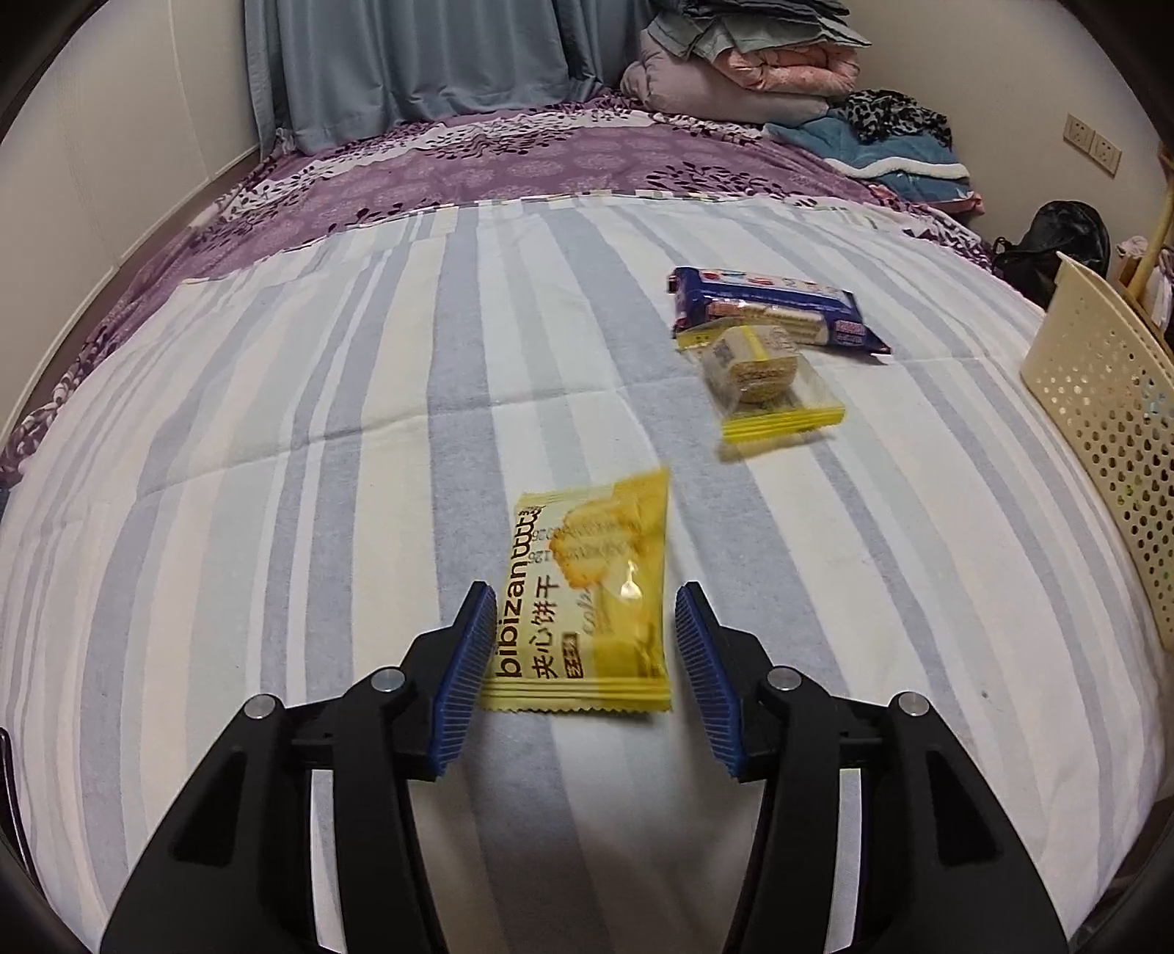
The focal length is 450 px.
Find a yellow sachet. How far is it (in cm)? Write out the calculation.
Position in the image: (580, 624)
Opposite edges: (503, 590), (662, 590)
Size in pixels = 662 − 503 = 159 px
Actual size ≈ 4.4 cm
Depth = focal length × actual size ÷ size in pixels = 450 × 4.4 ÷ 159 = 12.5 cm
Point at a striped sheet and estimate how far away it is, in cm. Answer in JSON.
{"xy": [283, 485], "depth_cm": 16.3}
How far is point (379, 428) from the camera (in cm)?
18.0
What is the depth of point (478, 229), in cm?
34.3
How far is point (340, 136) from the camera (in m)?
0.881
